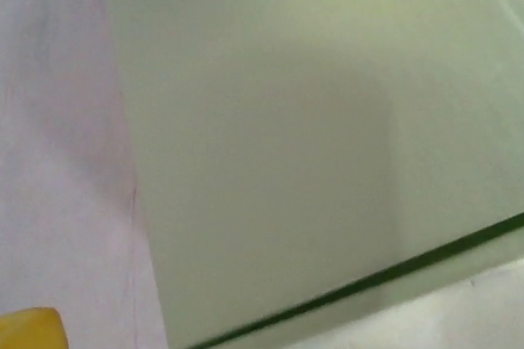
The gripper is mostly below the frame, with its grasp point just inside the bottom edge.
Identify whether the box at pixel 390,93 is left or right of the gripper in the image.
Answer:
right
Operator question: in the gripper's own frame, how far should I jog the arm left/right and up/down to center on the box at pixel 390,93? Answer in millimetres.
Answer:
right 21, up 39
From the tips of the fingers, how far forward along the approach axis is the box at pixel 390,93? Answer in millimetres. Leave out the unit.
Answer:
32
